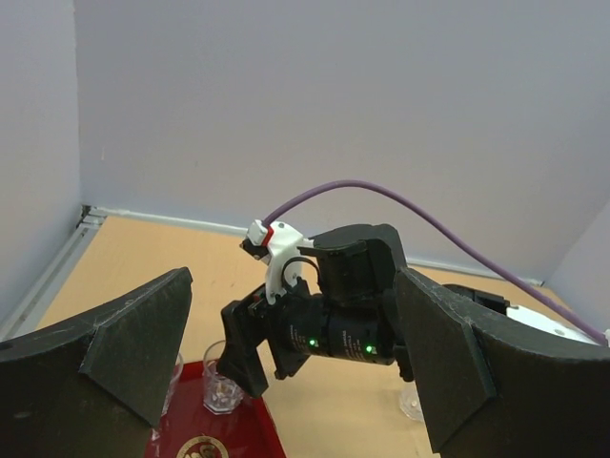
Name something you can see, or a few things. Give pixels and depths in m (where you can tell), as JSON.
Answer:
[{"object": "tray", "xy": [244, 433], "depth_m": 0.433}, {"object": "glass", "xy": [412, 406]}]

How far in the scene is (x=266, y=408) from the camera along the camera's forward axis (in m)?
0.451

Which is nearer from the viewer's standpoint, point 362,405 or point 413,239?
point 362,405

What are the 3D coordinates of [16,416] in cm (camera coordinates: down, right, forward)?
(3.1, -4.9, 6.3)

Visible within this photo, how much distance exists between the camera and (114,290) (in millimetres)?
566

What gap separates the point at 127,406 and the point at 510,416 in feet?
0.298

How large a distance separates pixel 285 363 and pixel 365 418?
21.0cm

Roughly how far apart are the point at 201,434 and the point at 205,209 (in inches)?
18.41

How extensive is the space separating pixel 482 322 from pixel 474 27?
0.719 meters

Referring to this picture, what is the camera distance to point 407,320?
13.6 centimetres

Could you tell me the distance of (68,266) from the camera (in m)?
0.602

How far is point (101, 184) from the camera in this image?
72.5cm

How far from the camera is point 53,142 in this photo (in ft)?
1.871

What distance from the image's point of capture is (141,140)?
688 millimetres

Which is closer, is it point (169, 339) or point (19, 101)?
point (169, 339)

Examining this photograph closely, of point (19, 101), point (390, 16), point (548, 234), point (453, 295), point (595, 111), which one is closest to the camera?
point (453, 295)

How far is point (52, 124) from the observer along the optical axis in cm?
55.6

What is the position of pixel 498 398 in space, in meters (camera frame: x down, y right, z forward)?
(0.031, 0.037, 0.071)
